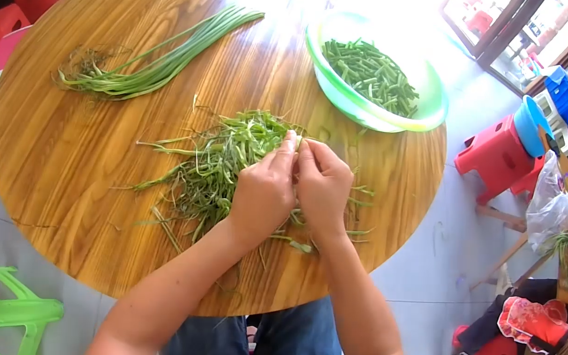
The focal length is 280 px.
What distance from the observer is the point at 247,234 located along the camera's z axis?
29.1 centimetres

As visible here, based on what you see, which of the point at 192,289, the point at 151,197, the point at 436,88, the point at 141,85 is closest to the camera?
the point at 192,289

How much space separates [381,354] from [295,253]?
18.3cm

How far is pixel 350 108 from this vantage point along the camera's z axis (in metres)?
0.466

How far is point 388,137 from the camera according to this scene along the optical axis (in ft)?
1.688

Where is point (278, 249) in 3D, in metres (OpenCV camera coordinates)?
(-0.007, 0.098, 0.379)

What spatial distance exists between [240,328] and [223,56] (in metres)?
0.541

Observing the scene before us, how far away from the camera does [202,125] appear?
423 millimetres

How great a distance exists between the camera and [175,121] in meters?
0.416

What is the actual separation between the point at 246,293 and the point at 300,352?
245 millimetres

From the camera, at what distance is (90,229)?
32.2 centimetres

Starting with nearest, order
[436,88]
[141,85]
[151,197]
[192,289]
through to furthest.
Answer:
[192,289] < [151,197] < [141,85] < [436,88]

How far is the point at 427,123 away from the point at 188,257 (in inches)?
16.39

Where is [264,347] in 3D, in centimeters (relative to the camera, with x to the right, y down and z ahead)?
(-2.8, 34.2, 49.8)

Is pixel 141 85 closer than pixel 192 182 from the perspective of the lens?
No

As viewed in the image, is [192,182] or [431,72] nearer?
[192,182]

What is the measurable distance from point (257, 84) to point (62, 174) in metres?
0.361

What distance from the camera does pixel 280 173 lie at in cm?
29.2

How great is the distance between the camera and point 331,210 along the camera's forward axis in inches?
11.85

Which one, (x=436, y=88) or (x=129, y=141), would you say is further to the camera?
(x=436, y=88)

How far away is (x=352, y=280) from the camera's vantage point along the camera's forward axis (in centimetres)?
30.4

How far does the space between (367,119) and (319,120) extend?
8.3 centimetres

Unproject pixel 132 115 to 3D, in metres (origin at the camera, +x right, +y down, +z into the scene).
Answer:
(-0.238, -0.104, 0.402)
